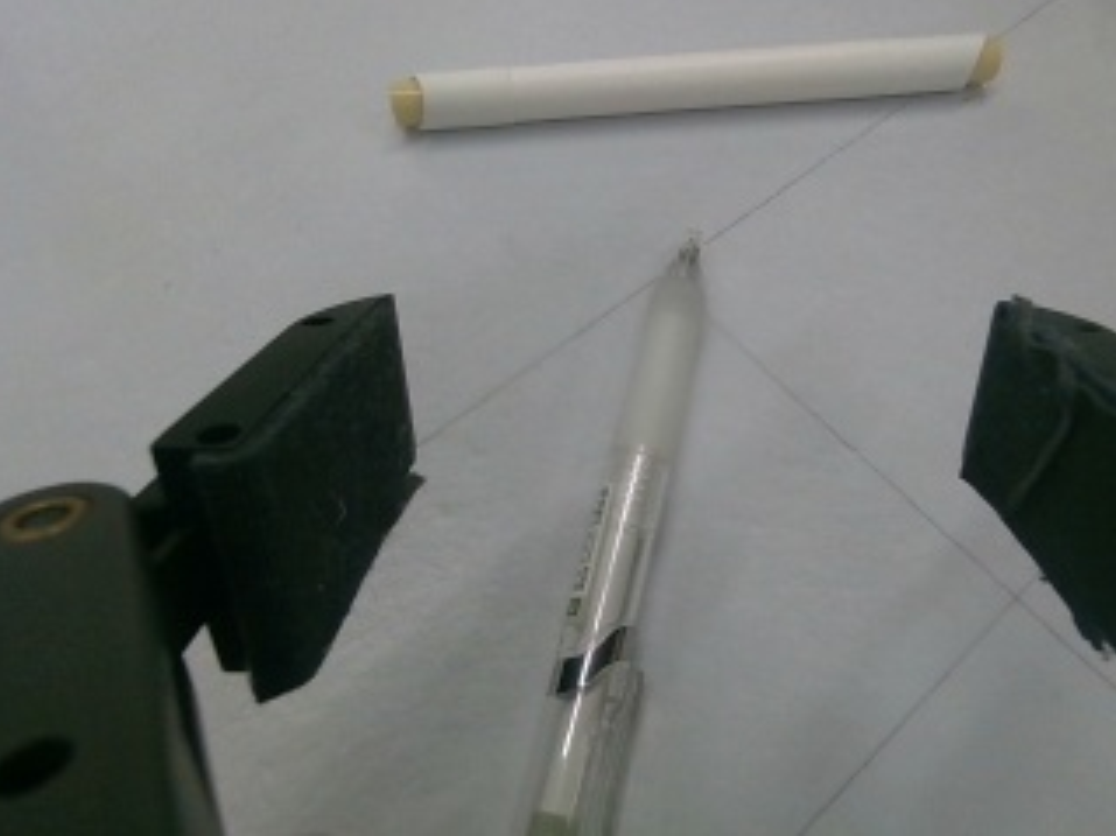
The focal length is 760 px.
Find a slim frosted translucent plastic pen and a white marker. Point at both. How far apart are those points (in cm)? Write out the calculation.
Slim frosted translucent plastic pen: at (596, 673), depth ≈ 12.3 cm
White marker: at (921, 64), depth ≈ 18.1 cm
Offset across the image ≈ 14.7 cm
Depth offset = 18.1 − 12.3 = 5.8 cm
Total distance = √(offset across the image² + depth offset²) = √(14.7² + 5.8²) = 15.8 cm
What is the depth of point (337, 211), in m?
0.173
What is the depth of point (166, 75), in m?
0.195
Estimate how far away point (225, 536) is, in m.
0.070
